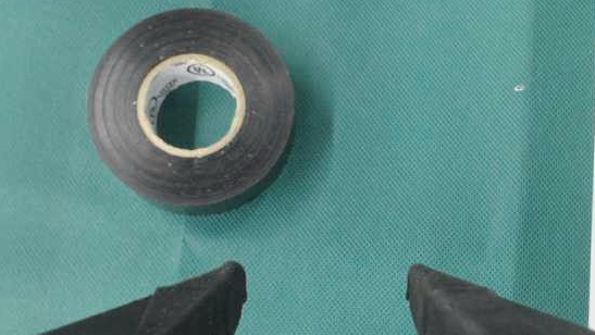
* **the black tape width:** 6.9 centimeters
* **the black tape depth value:** 23.6 centimeters
